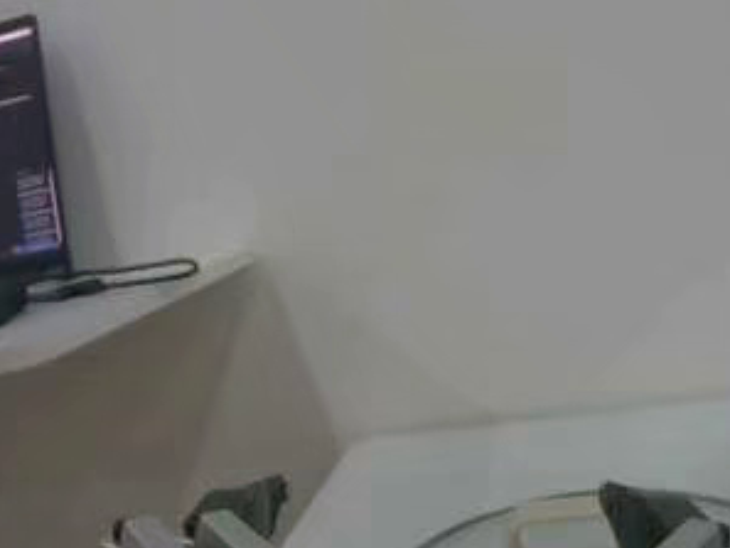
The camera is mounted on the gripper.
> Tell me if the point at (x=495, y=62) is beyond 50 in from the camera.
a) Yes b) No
b
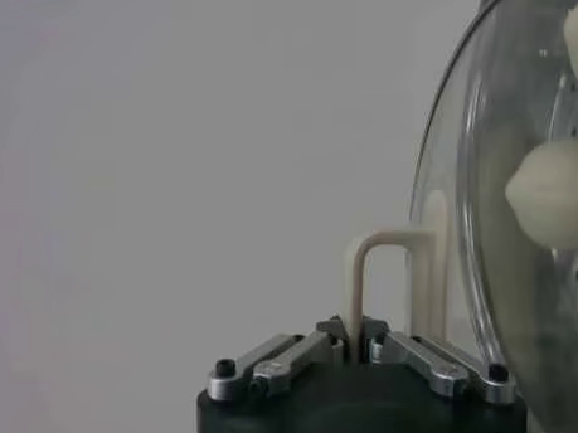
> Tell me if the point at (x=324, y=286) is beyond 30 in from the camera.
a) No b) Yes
a
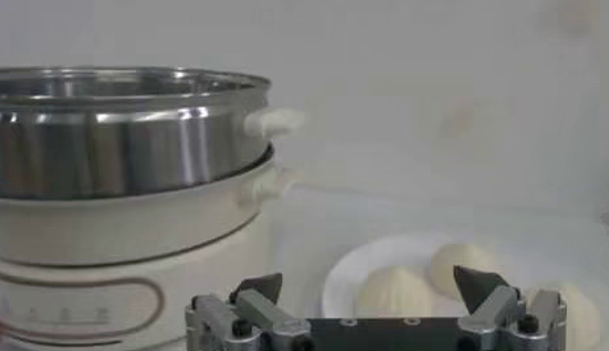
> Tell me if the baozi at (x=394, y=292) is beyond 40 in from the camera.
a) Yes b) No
b
